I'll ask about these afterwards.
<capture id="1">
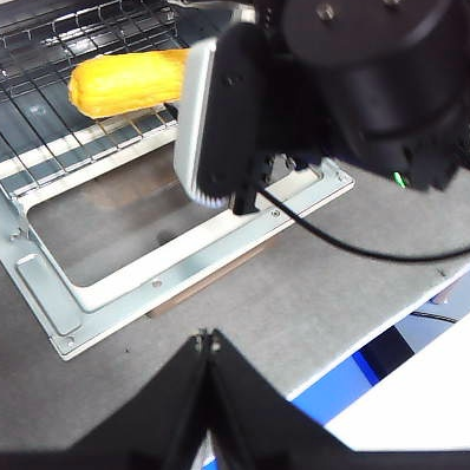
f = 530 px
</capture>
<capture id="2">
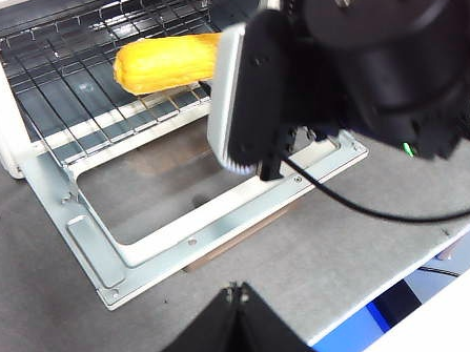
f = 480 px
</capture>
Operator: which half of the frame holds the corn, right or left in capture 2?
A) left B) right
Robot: A
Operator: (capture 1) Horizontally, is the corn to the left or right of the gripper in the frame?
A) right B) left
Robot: B
